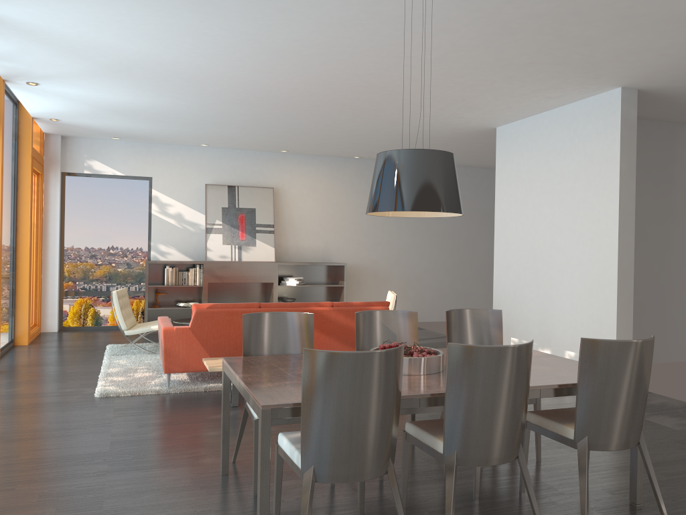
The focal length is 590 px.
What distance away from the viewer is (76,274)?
978 cm

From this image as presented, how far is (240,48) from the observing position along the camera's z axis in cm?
523

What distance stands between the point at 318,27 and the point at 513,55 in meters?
1.81

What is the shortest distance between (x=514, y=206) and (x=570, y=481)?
4789 millimetres

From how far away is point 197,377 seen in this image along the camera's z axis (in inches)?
244

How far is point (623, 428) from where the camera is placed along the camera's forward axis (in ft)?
9.96

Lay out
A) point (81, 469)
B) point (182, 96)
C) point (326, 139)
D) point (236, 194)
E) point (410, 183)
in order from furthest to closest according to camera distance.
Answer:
point (236, 194) → point (326, 139) → point (182, 96) → point (81, 469) → point (410, 183)

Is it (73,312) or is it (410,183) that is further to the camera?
(73,312)

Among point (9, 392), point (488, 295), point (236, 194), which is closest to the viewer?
point (9, 392)

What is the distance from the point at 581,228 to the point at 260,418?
17.1 ft

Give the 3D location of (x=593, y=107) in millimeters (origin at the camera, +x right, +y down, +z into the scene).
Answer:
(2767, -1598, 6569)

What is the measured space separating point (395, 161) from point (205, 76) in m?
3.55

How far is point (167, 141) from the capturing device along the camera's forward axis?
985 centimetres

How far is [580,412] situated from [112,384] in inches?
176

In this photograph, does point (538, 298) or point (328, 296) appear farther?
point (328, 296)

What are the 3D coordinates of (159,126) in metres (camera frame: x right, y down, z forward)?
(-2.67, -1.83, 8.66)

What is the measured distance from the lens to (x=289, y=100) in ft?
23.0

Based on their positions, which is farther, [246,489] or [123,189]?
[123,189]

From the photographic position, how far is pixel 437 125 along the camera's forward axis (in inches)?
325

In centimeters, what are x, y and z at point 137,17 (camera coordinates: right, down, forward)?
(-158, -181, 458)

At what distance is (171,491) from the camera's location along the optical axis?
3.37 metres

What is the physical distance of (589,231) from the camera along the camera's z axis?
6584 mm

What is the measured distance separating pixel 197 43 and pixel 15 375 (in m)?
3.99
